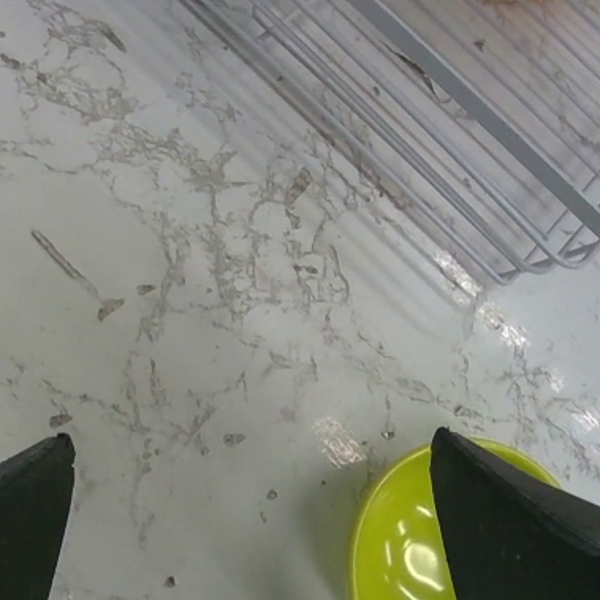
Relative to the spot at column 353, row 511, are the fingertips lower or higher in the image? Higher.
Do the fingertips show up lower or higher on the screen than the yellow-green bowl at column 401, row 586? Higher.
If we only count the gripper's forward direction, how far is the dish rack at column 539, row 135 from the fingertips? Approximately 28.2 cm.
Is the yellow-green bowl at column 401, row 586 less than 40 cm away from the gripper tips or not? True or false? True.
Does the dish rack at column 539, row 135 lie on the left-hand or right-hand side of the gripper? Right.
